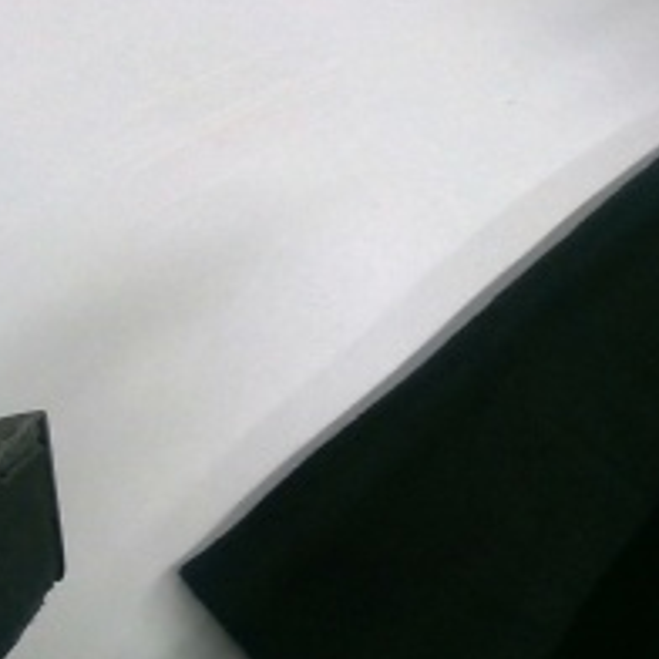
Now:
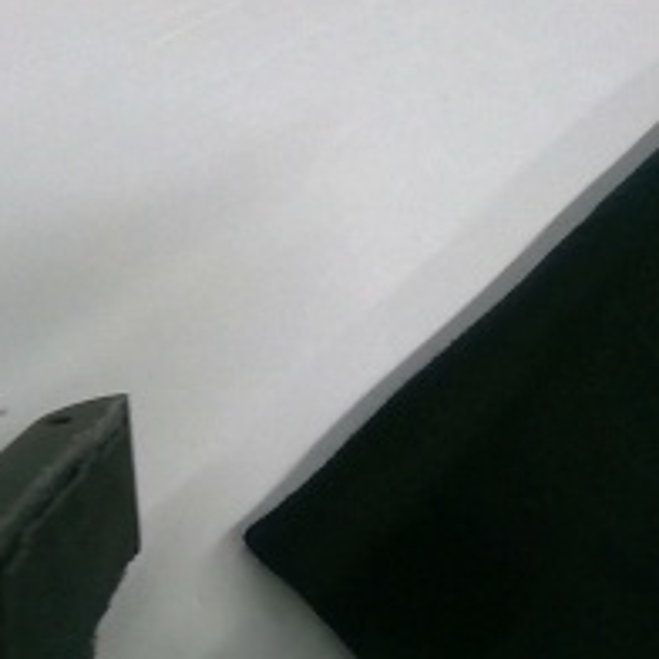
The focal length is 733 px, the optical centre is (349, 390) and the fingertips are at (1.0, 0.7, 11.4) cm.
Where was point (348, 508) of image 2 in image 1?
[266, 552]
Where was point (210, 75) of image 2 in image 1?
[169, 193]
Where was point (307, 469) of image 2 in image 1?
[234, 518]
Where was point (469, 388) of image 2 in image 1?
[371, 453]
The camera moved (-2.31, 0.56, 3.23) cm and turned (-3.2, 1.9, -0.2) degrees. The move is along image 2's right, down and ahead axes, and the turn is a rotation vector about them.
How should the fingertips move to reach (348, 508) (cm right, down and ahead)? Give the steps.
In image 1: (266, 552)
Lens distortion: small
Without the rotation = (266, 552) rotated by (3.2, -1.9, 0.2) degrees = (242, 510)
Disparity in x = 242 − 348 = -106 px
Pixels from centre = 242 − 349 = -107 px
Depth = (focal length × move right − pixels from centre × move ahead) / disparity = (733 × (-2.31) − (-107) × 3.23) / (-106) = (-1693.23 − (-345.61)) / (-106) = -1347.62 / (-106) = 12.7 cm
Right of the camera = (x − centre x) × depth / focal length = (348 − 349) × 12.7 / 733 = 0.0 cm
Down from the camera = (y − centre y) × depth / focal length = (508 − 390) × 12.7 / 733 = 2.0 cm
From the fingertips = (right, down, depth) − fingertips = (0.0, 2.0, 12.7) − (1.0, 0.7, 11.4) = (-1.0, 1.3, 1.3) cm
If I closed now, would that point be between the fingertips? maybe
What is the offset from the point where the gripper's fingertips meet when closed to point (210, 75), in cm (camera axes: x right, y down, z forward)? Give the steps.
In image 1: (169, 193)
Lens distortion: small
Without the rotation = (169, 193) rotated by (3.2, -1.9, 0.2) degrees = (140, 146)
Disparity in y = 146 − 75 = 71 px
Pixels from centre = 146 − 390 = -244 px
Depth = (focal length × move down − pixels from centre × move ahead) / disparity = (733 × 0.56 − (-244) × 3.23) / 71 = (410.48 − (-788.12)) / 71 = 1198.6 / 71 = 16.9 cm
Right of the camera = (x − centre x) × depth / focal length = (210 − 349) × 16.9 / 733 = -3.2 cm
Down from the camera = (y − centre y) × depth / focal length = (75 − 390) × 16.9 / 733 = -7.3 cm
From the fingertips = (right, down, depth) − fingertips = (-3.2, -7.3, 16.9) − (1.0, 0.7, 11.4) = (-4.2, -8.0, 5.5) cm
If I closed now, would that point be between the fingertips? no
